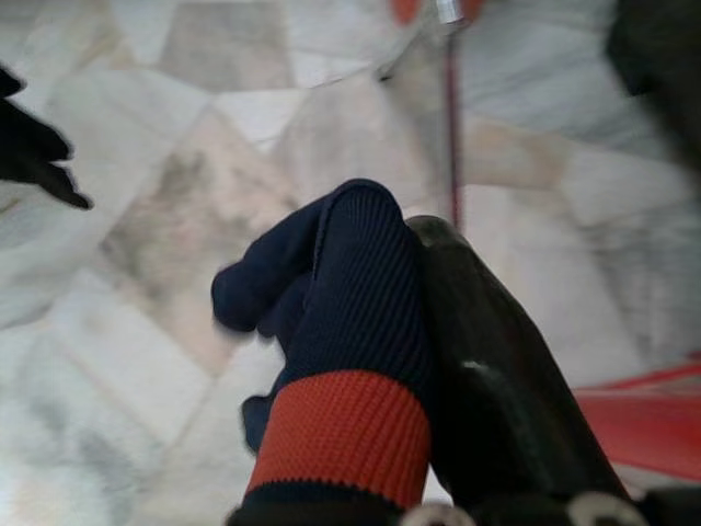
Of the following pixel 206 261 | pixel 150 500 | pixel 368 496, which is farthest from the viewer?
pixel 206 261

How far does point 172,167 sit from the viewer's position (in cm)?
82.5

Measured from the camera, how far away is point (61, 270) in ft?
2.507

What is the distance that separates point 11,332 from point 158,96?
507 millimetres

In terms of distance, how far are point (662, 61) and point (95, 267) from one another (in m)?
1.042

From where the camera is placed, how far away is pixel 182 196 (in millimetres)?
802

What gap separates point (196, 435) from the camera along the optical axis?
0.648 m

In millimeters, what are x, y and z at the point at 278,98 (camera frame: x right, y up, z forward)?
(-147, 316, 872)

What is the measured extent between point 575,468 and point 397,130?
0.803m

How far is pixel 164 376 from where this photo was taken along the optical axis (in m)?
0.680

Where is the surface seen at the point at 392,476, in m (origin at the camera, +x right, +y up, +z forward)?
(0.007, -0.036, 0.072)

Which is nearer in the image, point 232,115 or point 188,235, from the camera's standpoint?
point 188,235

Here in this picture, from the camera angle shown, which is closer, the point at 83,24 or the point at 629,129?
the point at 629,129

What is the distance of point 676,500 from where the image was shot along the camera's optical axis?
6.8 centimetres

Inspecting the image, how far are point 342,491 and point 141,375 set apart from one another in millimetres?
709

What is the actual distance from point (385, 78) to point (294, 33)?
0.230m

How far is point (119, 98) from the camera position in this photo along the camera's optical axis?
886 millimetres

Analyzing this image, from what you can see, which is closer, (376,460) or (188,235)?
(376,460)

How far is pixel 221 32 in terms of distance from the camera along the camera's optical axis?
0.943m

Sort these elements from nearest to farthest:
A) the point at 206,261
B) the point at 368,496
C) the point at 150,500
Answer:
the point at 368,496 → the point at 150,500 → the point at 206,261

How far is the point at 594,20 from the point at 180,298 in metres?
0.989

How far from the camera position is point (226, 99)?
0.878 m

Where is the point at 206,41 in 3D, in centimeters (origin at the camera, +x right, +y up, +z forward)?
(-31.3, 46.1, 93.6)
